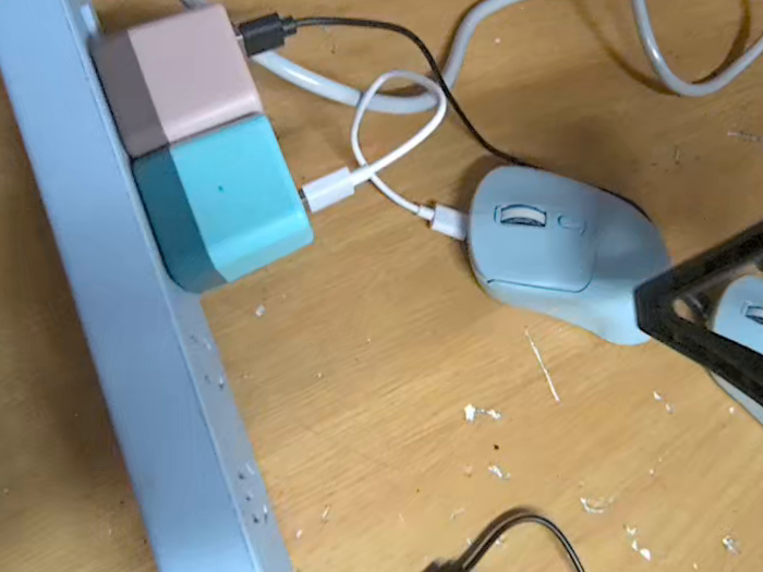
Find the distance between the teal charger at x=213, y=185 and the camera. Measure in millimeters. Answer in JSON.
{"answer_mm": 226}
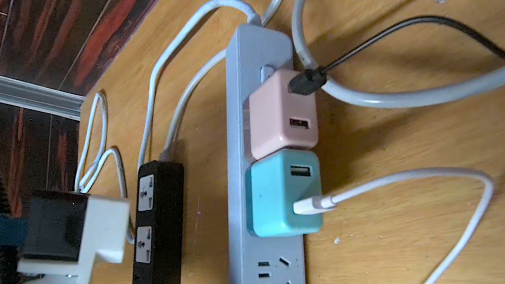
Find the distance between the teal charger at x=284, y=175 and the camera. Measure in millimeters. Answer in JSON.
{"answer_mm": 178}
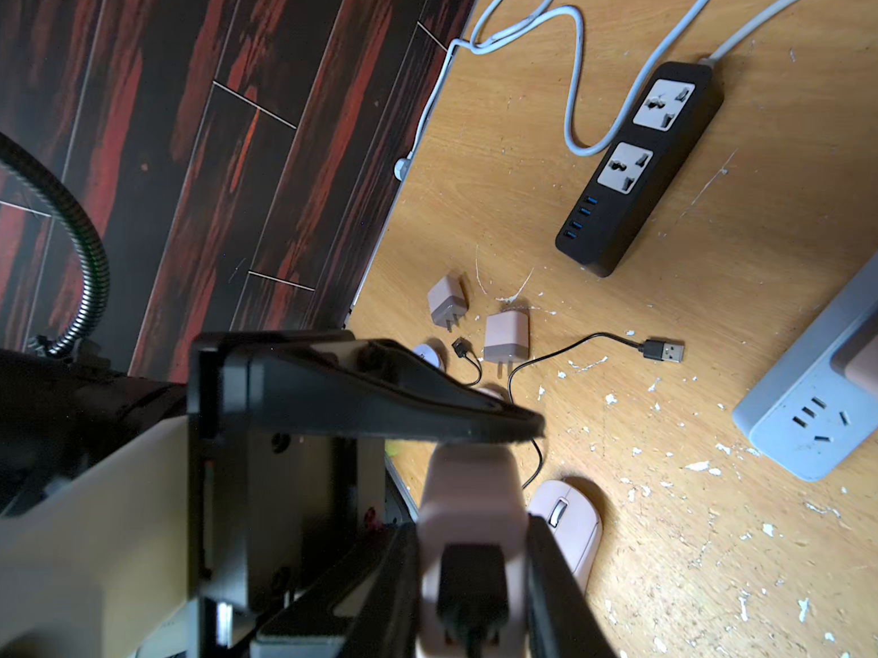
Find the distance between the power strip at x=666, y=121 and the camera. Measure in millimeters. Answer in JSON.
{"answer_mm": 291}
